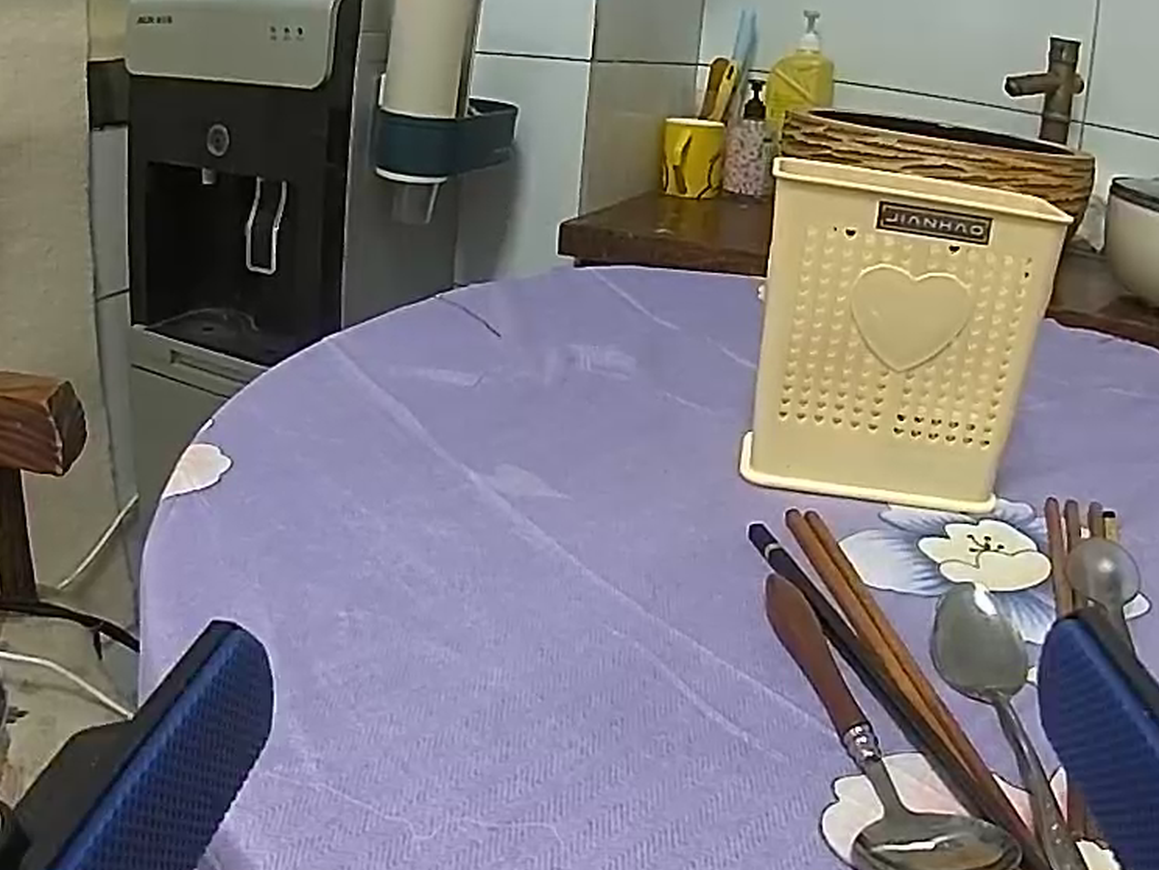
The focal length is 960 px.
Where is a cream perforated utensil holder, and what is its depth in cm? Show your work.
Location: (907, 292)
Endpoints: (765, 320), (1029, 355)
Size in the image = √((1029 - 765)² + (355 - 320)²) = 266 px
Physical size ≈ 12.9 cm
Distance = focal length · physical size / size in the image = 960 · 12.9 / 266 = 46.6 cm
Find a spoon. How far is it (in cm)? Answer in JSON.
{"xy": [907, 848], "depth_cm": 23.3}
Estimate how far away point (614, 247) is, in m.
1.055
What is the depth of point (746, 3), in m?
1.387
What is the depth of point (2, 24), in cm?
80.0
